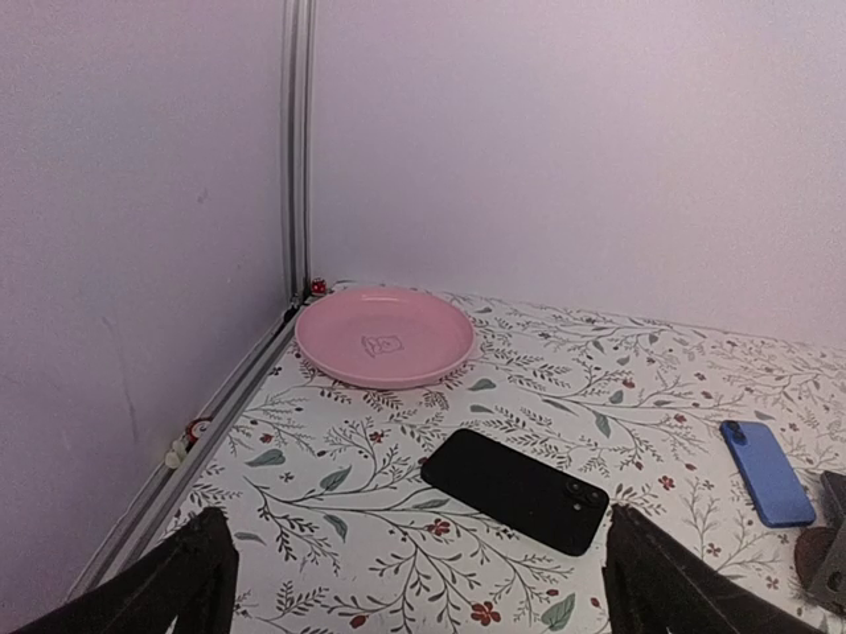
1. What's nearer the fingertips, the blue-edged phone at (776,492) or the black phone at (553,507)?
the black phone
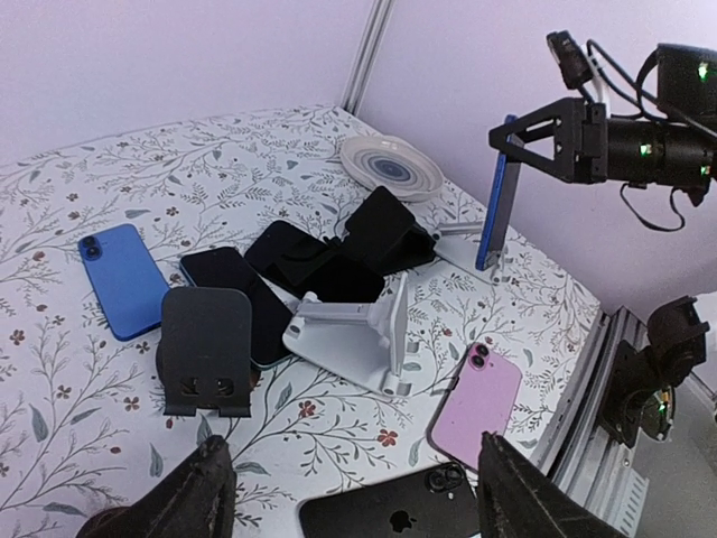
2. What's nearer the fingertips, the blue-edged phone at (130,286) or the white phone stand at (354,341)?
the white phone stand
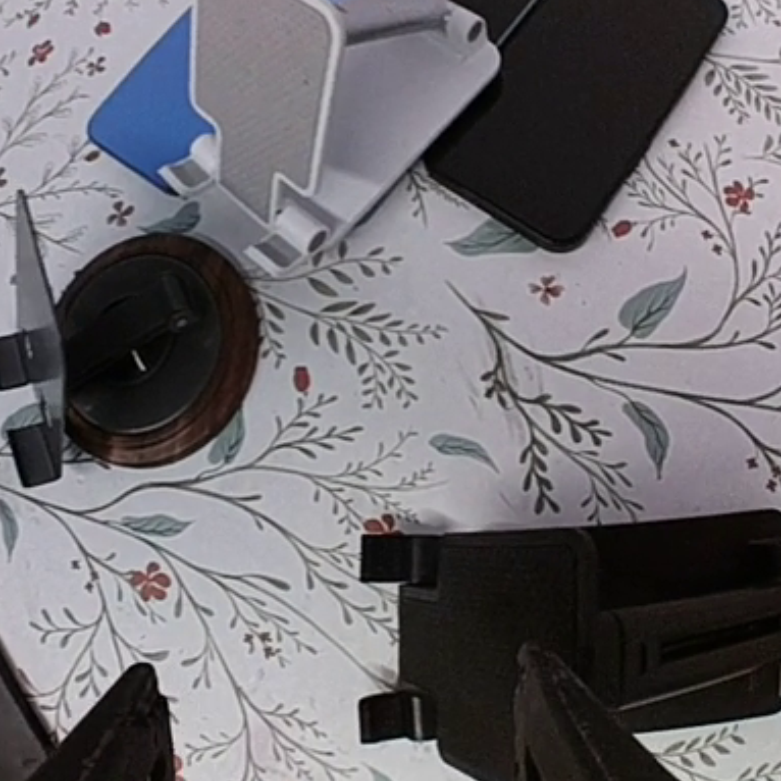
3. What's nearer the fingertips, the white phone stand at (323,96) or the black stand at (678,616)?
the black stand
